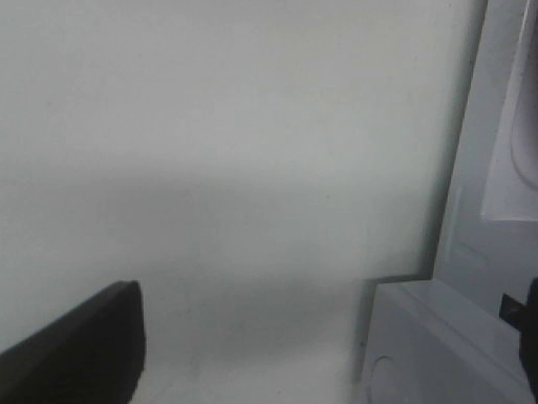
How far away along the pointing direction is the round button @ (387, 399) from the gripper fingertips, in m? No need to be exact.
Roughly 0.11 metres ahead of the tips.

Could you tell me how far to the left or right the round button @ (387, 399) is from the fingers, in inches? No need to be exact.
Roughly 1 inch right for the round button @ (387, 399).

